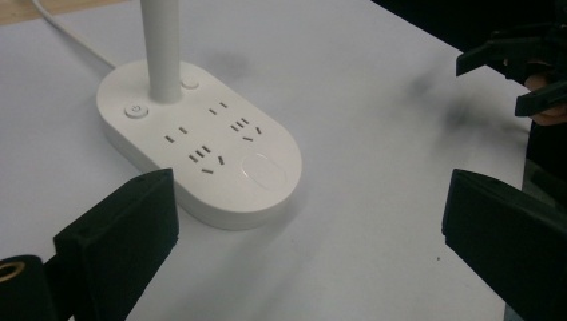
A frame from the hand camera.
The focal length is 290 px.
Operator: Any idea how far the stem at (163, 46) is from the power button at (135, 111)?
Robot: Looks like 5.5 cm.
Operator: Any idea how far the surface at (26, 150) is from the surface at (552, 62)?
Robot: Looks like 49.0 cm.
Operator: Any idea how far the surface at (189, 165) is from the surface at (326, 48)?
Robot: Looks like 28.4 cm.
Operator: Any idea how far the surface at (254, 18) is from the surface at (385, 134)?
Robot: Looks like 24.1 cm.
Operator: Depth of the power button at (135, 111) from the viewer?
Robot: Roughly 21.5 cm from the viewpoint.
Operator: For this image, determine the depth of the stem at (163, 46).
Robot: The stem at (163, 46) sits about 19.1 cm away.
